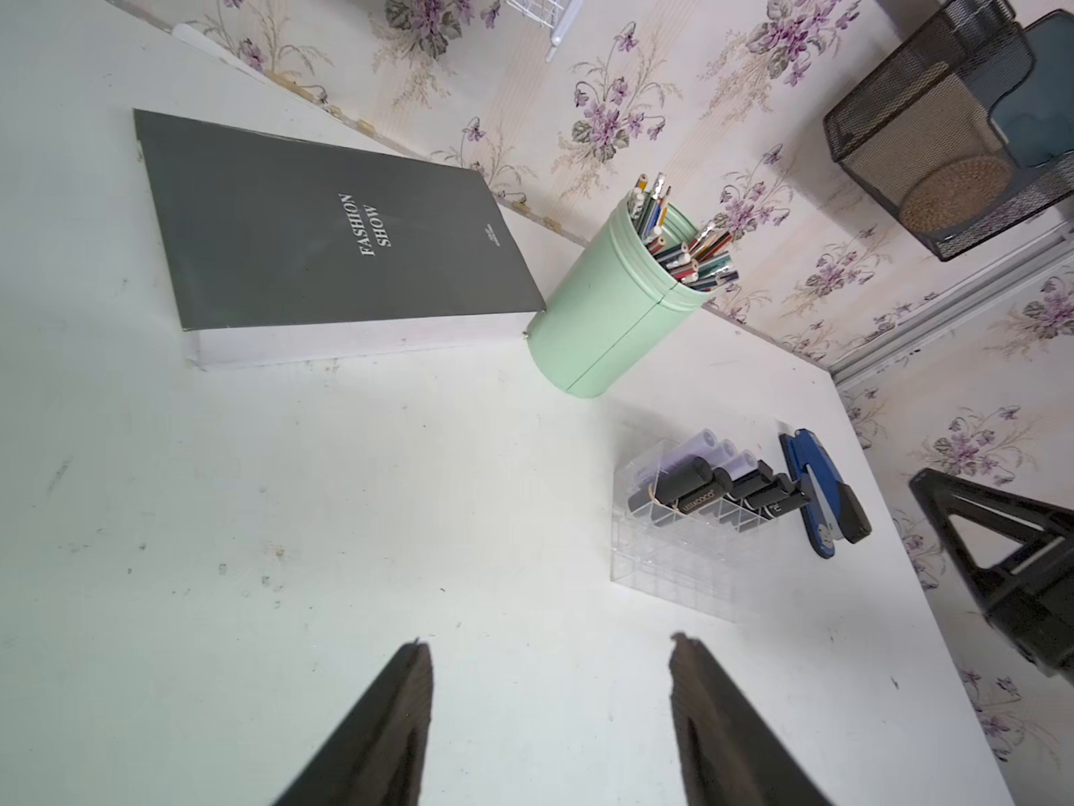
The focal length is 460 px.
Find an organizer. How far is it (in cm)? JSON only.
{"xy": [679, 557], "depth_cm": 41.9}
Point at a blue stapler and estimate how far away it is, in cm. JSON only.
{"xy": [833, 514], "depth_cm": 55.8}
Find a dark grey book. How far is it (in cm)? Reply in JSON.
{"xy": [334, 250], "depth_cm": 33.3}
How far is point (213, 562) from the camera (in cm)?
24.8
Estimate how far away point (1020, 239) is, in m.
0.694
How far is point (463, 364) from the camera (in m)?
0.403
